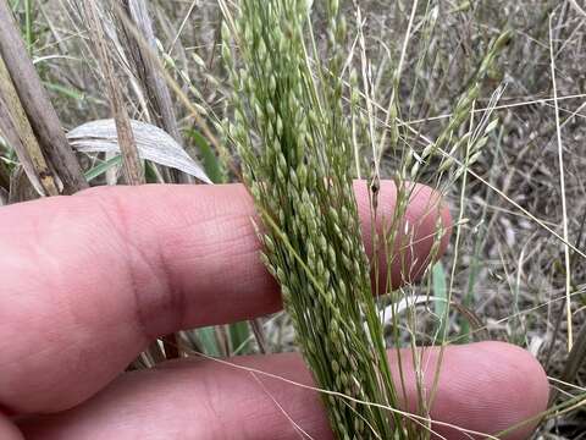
the pale dried leaf sheath seen at column 144, row 142 observed depth = 0.223 m.
pixel column 371, row 344 distance from lens = 0.205 m.
farther one between pixel column 492, row 297 and pixel column 12, row 251 = Pixel column 492, row 297.
pixel column 322, row 218 depth value = 0.200 m.
distance from the pale dried leaf sheath seen at column 144, row 142 to pixel column 12, row 251 = 0.036 m.
